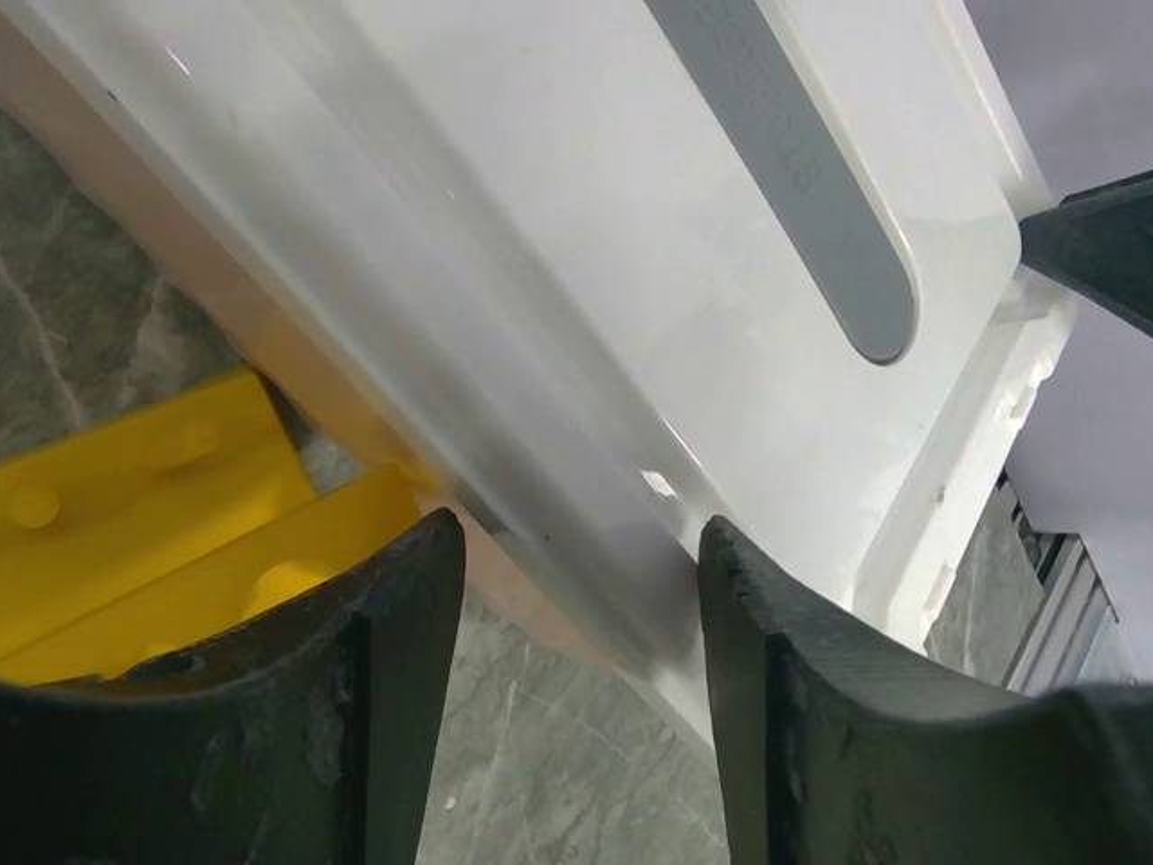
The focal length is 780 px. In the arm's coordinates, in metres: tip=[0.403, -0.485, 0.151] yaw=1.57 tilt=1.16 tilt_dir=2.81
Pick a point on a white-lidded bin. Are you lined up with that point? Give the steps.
White-lidded bin: at (456, 163)
Spot straight below the gripper: (578, 528)
Error right in the image ≈ -0.037 m
Error up in the image ≈ 0.056 m
Image right, in the arm's axes = (cos(yaw), sin(yaw)) = (cos(1.57), sin(1.57)) = (0.001, 1.000)
Image up, in the arm's axes = (-sin(yaw), cos(yaw)) = (-1.000, 0.001)
Move = error right · image right + error up · image up = -0.037 · (0.001, 1.000) + 0.056 · (-1.000, 0.001) = (-0.056, -0.037) m
Goal = tip + move = (0.403, -0.485) + (-0.056, -0.037) = (0.347, -0.522) m
Distance to move = √((-0.056)² + (-0.037)²) = 0.067 m
Lined up (within 0.02 m)? 0.067 ≥ 0.02, so no
